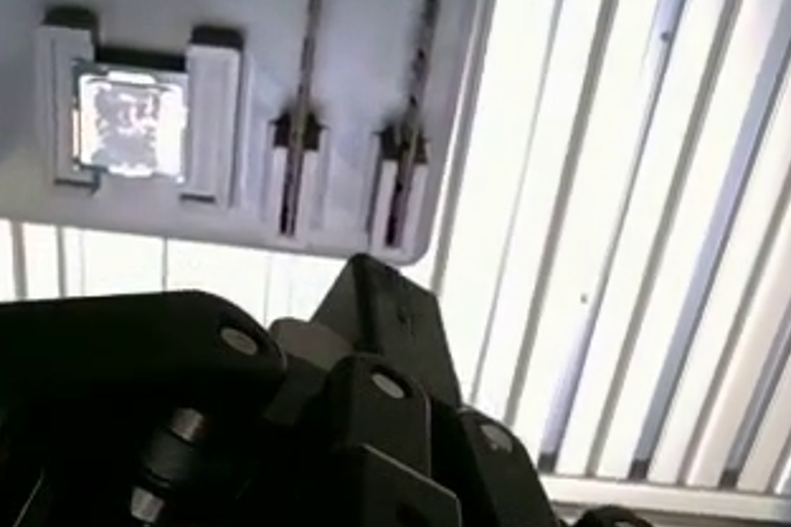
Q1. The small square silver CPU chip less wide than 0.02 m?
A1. No.

